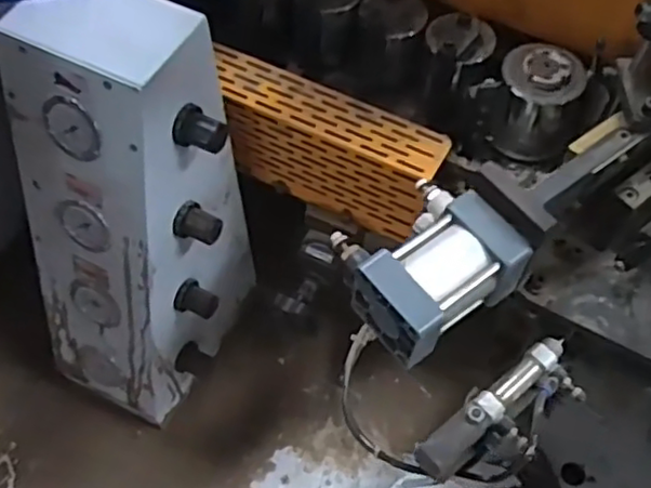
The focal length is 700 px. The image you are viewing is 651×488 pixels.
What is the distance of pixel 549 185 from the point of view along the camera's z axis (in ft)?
1.770

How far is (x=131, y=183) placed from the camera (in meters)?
0.602

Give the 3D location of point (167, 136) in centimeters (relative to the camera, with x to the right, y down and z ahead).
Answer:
(-13.1, -8.8, 59.9)

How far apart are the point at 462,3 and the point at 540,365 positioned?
0.366m

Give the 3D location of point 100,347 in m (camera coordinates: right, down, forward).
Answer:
(-0.248, 0.116, 0.782)

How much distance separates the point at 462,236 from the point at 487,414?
0.482 ft

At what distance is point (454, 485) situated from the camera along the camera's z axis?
2.530 ft

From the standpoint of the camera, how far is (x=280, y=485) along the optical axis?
0.826 meters

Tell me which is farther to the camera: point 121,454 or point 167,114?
point 121,454

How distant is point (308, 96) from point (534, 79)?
0.702ft

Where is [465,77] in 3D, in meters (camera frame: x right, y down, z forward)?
(0.137, -0.161, 0.688)

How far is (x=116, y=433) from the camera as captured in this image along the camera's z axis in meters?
0.868

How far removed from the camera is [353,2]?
714 millimetres

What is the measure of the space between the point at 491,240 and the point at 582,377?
0.440 metres

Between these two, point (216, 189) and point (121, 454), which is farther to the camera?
point (121, 454)

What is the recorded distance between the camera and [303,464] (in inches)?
33.15

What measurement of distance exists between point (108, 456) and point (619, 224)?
0.640 meters

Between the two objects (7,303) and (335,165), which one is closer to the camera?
(335,165)

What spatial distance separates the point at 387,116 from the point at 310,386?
379mm

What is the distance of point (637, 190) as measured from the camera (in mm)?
589

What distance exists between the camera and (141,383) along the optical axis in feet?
2.574

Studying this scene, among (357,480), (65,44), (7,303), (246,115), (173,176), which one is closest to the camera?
(65,44)

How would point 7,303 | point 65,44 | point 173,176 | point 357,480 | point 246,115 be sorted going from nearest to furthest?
point 65,44 < point 173,176 < point 246,115 < point 357,480 < point 7,303
